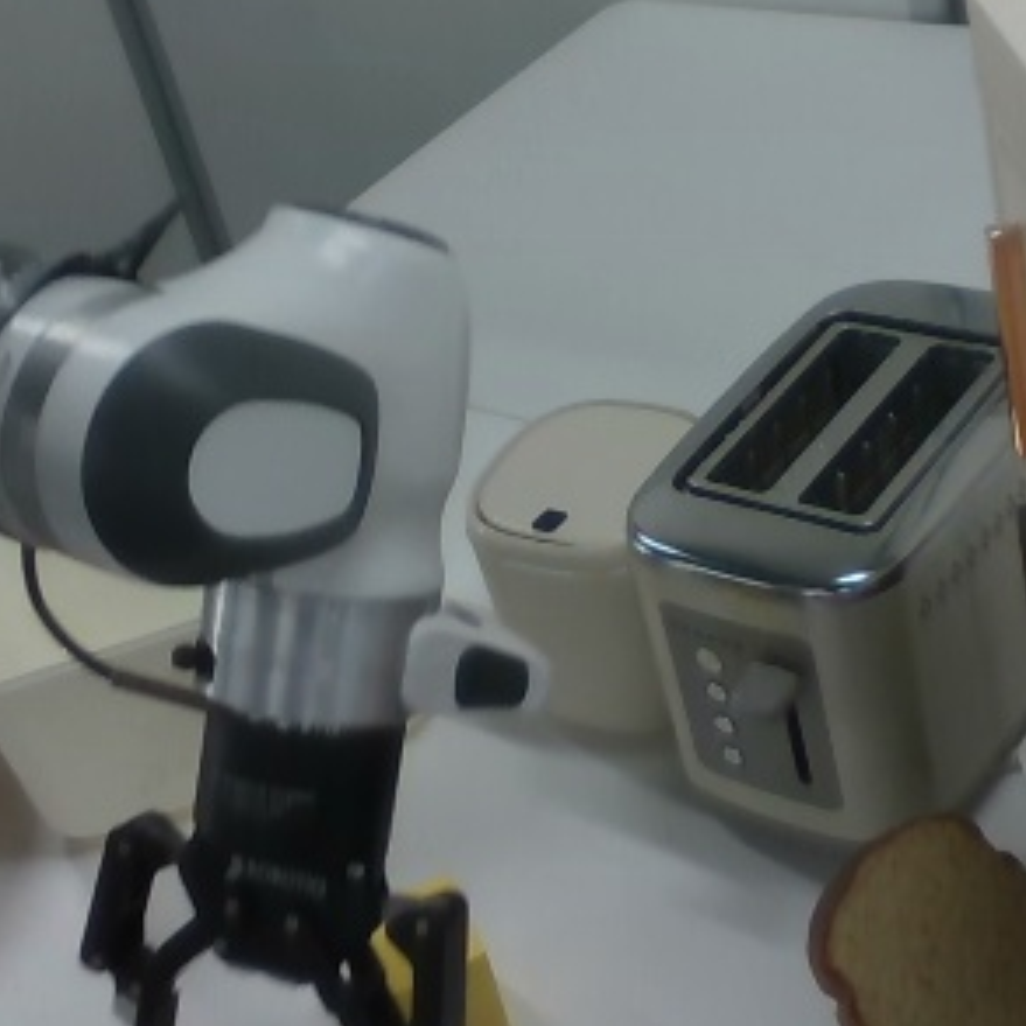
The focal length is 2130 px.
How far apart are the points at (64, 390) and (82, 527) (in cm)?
4.4
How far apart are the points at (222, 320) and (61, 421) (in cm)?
6.1
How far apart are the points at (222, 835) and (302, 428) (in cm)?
17.3
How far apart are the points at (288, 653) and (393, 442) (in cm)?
8.3
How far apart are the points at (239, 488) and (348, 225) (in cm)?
10.9
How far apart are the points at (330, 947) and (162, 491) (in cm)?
21.7
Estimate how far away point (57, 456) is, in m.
0.673
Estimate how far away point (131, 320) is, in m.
0.686
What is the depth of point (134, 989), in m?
0.817
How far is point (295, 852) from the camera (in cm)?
76.7
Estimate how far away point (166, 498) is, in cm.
66.8
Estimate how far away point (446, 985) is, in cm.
78.5
